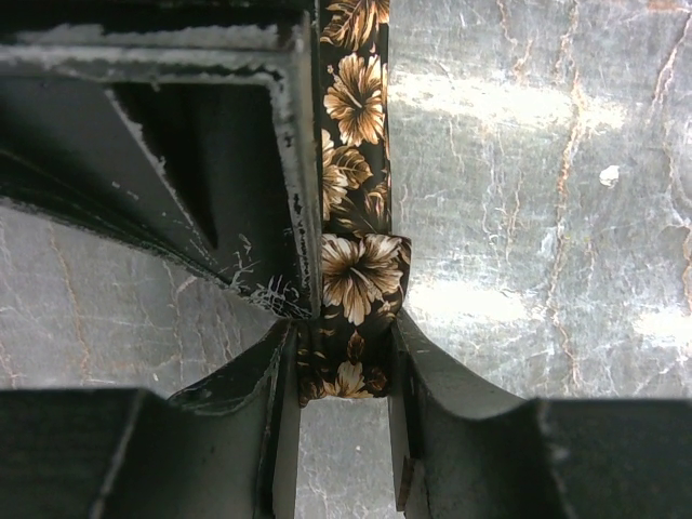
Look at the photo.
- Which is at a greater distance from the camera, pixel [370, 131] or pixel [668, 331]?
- pixel [668, 331]
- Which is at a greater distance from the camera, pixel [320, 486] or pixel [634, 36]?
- pixel [320, 486]
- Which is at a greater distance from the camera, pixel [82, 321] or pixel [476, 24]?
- pixel [82, 321]
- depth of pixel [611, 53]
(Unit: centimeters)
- 13.5 cm
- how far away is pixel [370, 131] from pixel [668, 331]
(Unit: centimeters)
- 13.5 cm
